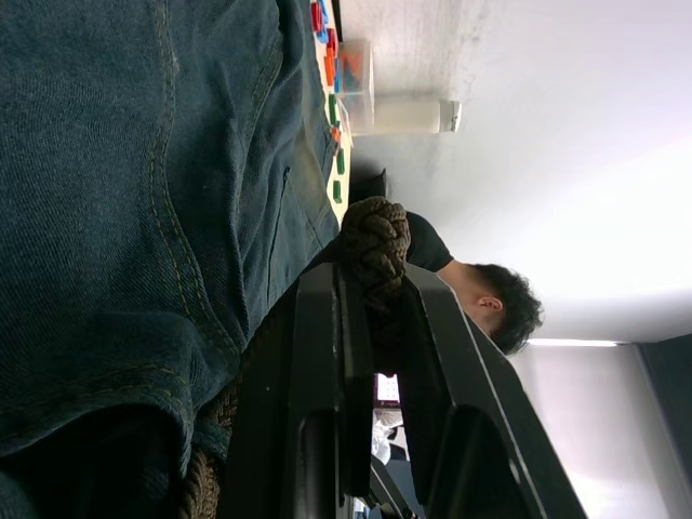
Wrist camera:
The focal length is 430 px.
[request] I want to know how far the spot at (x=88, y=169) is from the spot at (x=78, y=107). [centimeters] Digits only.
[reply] 1.8
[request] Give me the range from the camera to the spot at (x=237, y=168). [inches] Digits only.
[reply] 8.5
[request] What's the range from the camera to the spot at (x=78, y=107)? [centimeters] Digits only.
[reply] 12.1
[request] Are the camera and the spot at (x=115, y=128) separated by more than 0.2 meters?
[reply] nope
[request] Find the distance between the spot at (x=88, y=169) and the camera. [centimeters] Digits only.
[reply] 12.5
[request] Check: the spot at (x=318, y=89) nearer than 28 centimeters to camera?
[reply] nope
